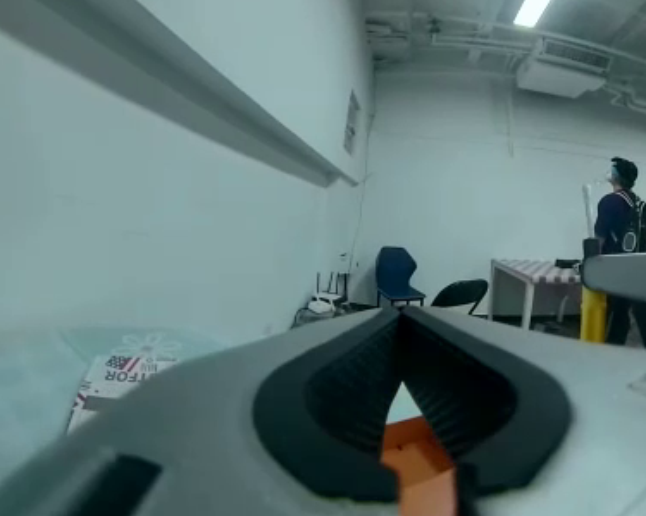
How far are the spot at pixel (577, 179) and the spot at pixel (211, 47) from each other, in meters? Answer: 3.811 meters.
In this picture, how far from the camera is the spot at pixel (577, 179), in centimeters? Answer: 213.5 centimeters.
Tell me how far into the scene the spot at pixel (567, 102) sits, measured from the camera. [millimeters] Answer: 1976 millimeters.
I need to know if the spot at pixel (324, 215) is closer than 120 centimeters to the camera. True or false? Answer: False.
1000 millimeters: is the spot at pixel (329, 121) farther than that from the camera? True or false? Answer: True.
